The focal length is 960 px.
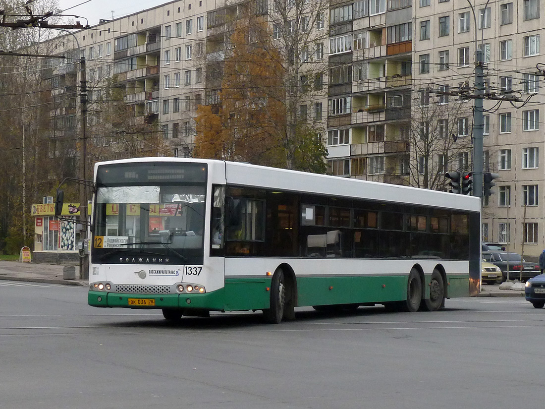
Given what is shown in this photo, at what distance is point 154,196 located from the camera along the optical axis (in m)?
15.6

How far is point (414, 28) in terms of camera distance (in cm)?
7181

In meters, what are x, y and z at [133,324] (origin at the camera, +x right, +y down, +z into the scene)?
(-2.35, 2.03, 16.16)

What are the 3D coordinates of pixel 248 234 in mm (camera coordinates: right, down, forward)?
(-407, 512, 16234)

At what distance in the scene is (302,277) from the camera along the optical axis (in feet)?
57.5

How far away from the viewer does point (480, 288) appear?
955 inches

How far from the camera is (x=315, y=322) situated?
1798 cm

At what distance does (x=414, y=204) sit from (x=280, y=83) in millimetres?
28891

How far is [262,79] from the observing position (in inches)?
1955

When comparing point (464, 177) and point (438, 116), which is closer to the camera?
point (464, 177)

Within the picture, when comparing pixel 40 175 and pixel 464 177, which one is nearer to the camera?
pixel 464 177

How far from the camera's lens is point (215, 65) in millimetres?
52969

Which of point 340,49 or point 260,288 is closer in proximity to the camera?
point 260,288

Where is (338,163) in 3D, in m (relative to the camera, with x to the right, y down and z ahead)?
(5.17, -3.20, 75.56)

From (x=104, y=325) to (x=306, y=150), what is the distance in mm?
34986

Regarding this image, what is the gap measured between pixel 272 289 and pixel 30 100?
189 ft

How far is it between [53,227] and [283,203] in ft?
139

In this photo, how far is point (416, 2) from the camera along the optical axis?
2830 inches

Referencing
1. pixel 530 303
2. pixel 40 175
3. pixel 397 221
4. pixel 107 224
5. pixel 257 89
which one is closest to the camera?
pixel 107 224

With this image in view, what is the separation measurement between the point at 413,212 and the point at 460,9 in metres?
50.5

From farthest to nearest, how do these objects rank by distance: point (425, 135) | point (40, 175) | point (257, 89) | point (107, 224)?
1. point (40, 175)
2. point (425, 135)
3. point (257, 89)
4. point (107, 224)

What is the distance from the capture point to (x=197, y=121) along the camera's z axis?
184 ft

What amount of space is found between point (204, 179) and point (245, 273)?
1.76 m
